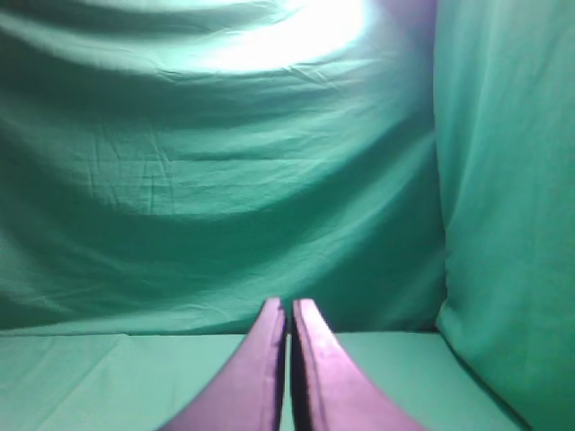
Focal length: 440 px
> The spot at pixel (477, 118): more than 200 mm from the lens or not?
[A] Yes
[B] No
A
> How far is it from the spot at pixel (399, 338) over to the spot at pixel (553, 298)?
[A] 1146 mm
[B] 606 mm
[C] 321 mm
C
> Which of the spot at pixel (553, 298) and the spot at pixel (482, 130) is at the greater distance from the camera?
[A] the spot at pixel (482, 130)
[B] the spot at pixel (553, 298)
A
> Quick sanity check: the spot at pixel (215, 344) more than 990 mm out from the camera?
[A] Yes
[B] No
B
> What's the distance to the spot at pixel (244, 48) from the camera position?
[A] 248 mm
[B] 415 mm
[C] 148 mm
[D] 693 mm
D
> So how far is the spot at pixel (244, 48) from the spot at pixel (215, 344)?
[A] 282 mm
[B] 802 mm
[C] 1353 mm
[D] 475 mm
D
> Work out how far the spot at pixel (399, 338) is from the camera's viewpoint.
[A] 222 mm
[B] 125 mm
[C] 698 mm
[D] 393 mm
C
> Would you say the spot at pixel (346, 241) sits under 2000 mm away from the camera?
[A] Yes
[B] No
A
